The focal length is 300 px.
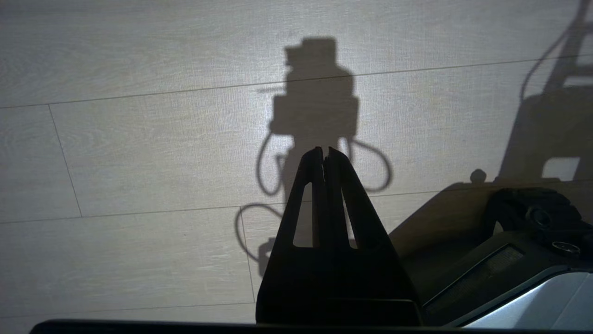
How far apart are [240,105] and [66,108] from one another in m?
0.285

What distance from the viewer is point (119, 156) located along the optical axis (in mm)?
501

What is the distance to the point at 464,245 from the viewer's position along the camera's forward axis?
508 mm

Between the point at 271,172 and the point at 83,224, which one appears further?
the point at 83,224

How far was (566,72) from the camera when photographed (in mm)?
451

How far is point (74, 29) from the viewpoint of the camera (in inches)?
17.74

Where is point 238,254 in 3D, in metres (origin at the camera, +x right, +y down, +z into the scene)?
(-0.107, 0.152, 0.545)

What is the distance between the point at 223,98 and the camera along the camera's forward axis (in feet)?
1.550

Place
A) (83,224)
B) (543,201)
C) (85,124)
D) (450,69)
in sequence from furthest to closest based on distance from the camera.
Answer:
(83,224) → (85,124) → (450,69) → (543,201)

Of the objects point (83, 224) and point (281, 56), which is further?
point (83, 224)

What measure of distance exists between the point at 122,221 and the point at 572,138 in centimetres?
76.7

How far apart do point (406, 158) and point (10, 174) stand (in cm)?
67.5

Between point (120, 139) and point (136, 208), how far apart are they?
0.402ft

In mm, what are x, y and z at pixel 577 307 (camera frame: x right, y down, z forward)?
(253, 124, 271)

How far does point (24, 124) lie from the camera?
19.39 inches

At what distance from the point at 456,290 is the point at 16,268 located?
29.54 inches

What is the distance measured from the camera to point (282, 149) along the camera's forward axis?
1.615 ft

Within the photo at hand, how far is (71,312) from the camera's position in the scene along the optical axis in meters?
0.590

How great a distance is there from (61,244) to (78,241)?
34 millimetres

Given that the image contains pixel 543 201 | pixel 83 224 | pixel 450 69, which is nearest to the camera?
pixel 543 201

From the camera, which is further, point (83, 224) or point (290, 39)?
point (83, 224)

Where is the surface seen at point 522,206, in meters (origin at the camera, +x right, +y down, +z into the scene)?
(0.306, 0.049, 0.406)

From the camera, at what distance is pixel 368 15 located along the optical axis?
43.6 centimetres
